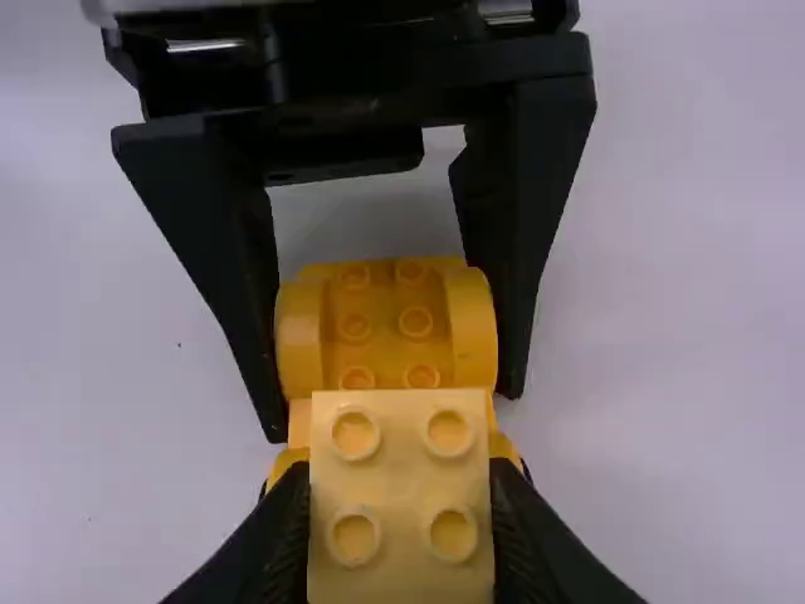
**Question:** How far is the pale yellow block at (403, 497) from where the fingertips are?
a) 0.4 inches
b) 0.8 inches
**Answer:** a)

